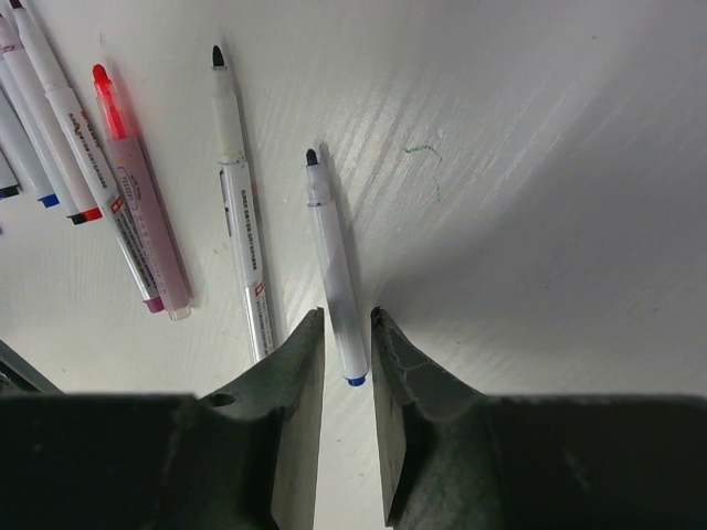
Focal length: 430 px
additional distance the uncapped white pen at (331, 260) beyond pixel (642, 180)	0.047m
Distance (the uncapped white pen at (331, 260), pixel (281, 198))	0.027m
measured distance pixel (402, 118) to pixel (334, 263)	0.052m
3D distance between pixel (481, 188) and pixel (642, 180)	0.036m
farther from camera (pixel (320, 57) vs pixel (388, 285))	Pixel (388, 285)
